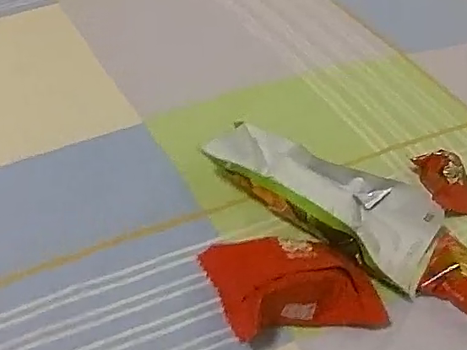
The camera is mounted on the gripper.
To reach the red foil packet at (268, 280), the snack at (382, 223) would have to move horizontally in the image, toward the left.
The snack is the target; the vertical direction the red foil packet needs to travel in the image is up.
